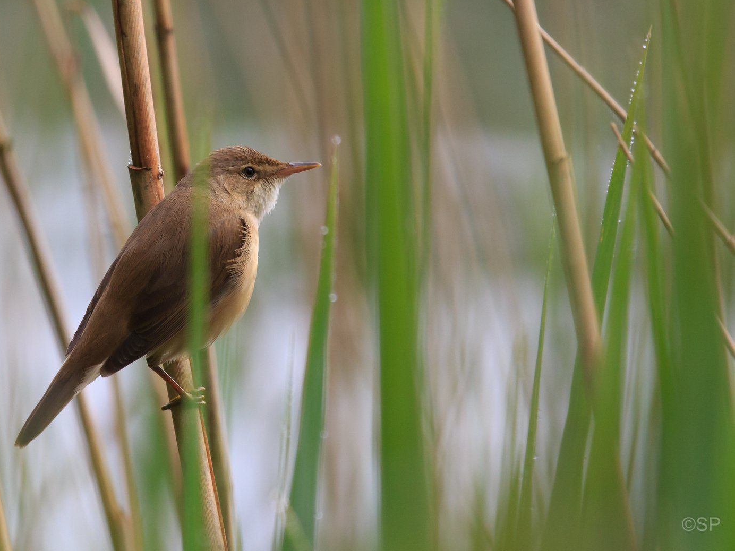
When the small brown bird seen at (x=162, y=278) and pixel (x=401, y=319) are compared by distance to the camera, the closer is pixel (x=401, y=319).
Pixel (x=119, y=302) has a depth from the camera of 329 millimetres.
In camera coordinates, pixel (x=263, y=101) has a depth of 443 millimetres.
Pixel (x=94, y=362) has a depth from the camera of 318 millimetres.
